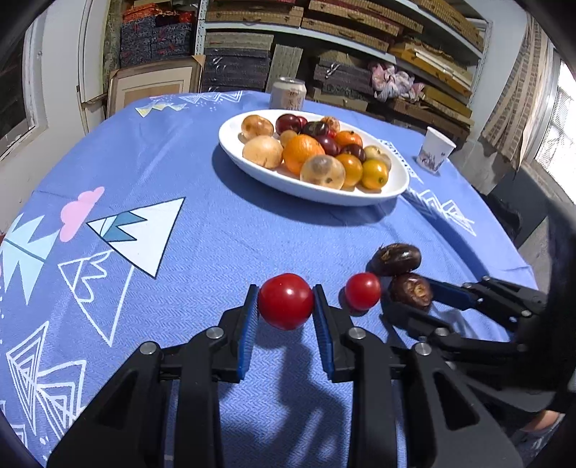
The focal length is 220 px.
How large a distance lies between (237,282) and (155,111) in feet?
1.460

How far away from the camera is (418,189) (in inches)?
11.99

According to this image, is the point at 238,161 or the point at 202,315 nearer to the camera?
the point at 202,315

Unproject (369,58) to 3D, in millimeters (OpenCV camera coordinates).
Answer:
(545, -1131, 985)

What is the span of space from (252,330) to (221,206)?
13.8 centimetres

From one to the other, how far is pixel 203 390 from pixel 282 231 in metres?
0.153

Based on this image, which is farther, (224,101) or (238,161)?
(224,101)

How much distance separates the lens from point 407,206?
0.264 metres

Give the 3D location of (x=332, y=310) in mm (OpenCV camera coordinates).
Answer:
(22, 33, 94)

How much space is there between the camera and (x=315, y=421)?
0.315 ft

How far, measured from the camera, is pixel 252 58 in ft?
3.121

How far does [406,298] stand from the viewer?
0.466 ft

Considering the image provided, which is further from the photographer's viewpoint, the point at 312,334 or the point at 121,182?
the point at 121,182

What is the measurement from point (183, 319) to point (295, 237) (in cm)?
11.3

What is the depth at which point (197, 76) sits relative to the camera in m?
0.922

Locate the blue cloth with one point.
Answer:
(202, 230)

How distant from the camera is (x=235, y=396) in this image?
101 millimetres

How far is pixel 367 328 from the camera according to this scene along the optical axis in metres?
0.143
